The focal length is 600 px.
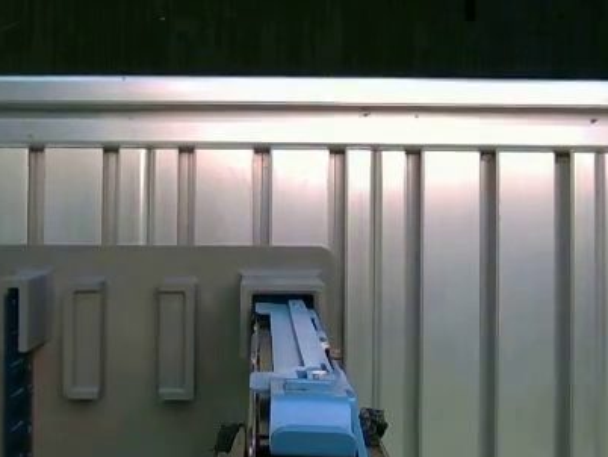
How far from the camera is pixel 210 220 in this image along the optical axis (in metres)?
0.311

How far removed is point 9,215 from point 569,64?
114.1cm

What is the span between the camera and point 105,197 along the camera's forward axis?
0.307 meters

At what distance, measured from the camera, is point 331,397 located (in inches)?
5.91

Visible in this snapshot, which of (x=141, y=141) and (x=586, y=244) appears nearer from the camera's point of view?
(x=141, y=141)

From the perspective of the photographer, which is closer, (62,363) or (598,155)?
(62,363)

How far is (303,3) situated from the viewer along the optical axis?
1114mm

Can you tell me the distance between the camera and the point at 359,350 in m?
0.319

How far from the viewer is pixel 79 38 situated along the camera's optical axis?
108.3 centimetres

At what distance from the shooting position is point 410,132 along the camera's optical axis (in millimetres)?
319

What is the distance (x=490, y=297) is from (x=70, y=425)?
0.745 feet

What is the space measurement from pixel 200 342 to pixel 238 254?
0.158 ft

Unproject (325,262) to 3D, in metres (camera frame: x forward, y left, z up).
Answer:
(0.311, -0.011, -0.017)

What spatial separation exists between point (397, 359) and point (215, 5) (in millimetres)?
944

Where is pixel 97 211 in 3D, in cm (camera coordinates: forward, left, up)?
(30.6, 10.8, 0.9)

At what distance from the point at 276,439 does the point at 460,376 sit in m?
0.211

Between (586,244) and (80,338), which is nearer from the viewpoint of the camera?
(80,338)

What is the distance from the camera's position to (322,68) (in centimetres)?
112.4

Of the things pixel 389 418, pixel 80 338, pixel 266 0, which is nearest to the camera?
pixel 80 338

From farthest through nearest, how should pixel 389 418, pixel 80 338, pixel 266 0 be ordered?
pixel 266 0 > pixel 389 418 > pixel 80 338

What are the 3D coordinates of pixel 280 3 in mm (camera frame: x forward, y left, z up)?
(1111, 45, 424)

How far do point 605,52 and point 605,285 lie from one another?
1.025 metres

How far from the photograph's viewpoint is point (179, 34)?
1.097 metres
